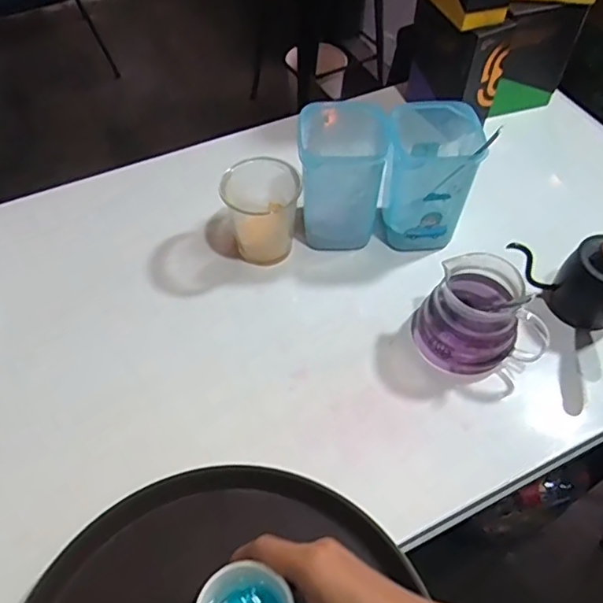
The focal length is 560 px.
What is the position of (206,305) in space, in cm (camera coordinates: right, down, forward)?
(-10.6, 0.4, 62.3)

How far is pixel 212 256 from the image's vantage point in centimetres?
66.2

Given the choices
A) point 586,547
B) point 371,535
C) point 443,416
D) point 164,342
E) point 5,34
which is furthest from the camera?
point 5,34

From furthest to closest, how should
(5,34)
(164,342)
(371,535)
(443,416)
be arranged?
1. (5,34)
2. (164,342)
3. (443,416)
4. (371,535)

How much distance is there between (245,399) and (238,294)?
123 millimetres

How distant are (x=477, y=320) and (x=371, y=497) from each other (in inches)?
7.82

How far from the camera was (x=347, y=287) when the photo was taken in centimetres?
65.1

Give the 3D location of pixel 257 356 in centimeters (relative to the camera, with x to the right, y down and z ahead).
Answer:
(-4.7, 5.8, 59.4)

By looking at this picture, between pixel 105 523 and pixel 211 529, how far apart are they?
0.302ft

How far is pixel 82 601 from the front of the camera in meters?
0.459

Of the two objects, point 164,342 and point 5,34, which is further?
point 5,34

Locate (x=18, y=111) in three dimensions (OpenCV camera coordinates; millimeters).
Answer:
(-1064, -715, 2095)

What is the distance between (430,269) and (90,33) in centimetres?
192.3

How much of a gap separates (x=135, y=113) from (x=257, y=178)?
1671mm

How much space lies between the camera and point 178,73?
217.6cm

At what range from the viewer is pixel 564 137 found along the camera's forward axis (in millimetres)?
771

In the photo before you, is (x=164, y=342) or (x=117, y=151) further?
(x=117, y=151)

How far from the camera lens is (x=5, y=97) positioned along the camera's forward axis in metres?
2.069

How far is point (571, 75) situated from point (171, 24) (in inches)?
62.63

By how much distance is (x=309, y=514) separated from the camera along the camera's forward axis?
48.7 cm

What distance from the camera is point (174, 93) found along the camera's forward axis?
7.073ft

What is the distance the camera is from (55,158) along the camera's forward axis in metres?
2.171

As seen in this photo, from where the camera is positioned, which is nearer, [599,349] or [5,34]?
[599,349]
